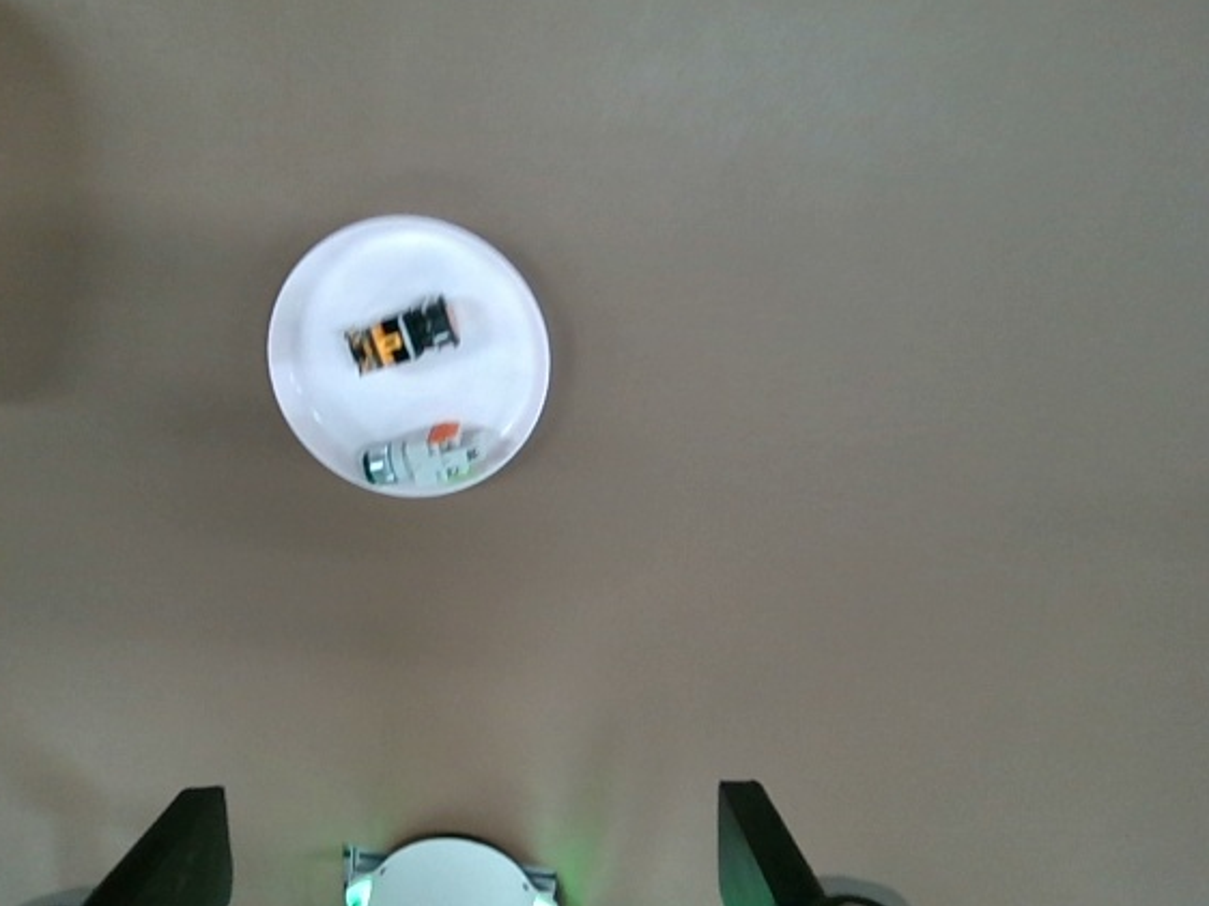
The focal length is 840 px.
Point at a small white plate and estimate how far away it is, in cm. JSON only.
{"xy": [377, 267], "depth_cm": 52.8}
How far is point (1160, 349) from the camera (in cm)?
53.9
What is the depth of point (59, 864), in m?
0.747
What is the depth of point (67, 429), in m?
0.586
